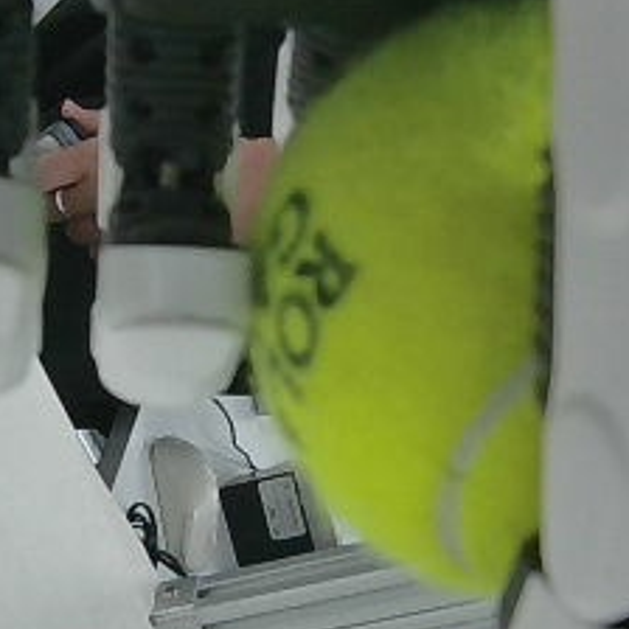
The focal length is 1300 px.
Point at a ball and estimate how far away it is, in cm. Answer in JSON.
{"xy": [397, 251], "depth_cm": 10.5}
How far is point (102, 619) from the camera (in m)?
0.632
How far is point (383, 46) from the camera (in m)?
0.105
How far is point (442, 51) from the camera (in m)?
0.100
